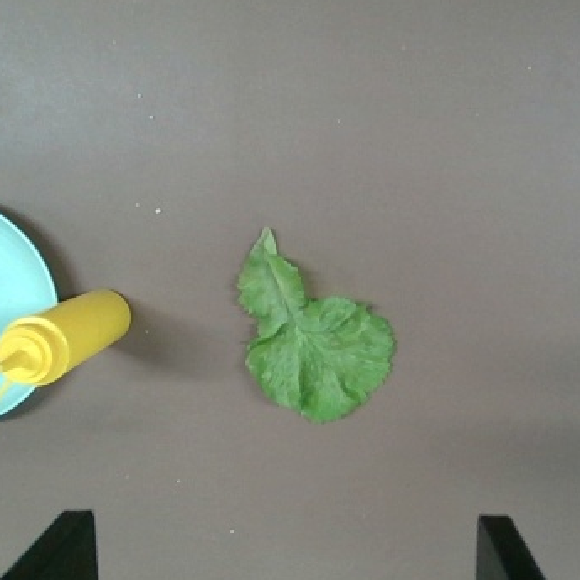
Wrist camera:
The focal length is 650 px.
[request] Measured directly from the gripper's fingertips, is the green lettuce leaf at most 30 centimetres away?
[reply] no
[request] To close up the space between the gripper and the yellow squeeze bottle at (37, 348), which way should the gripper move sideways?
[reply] left
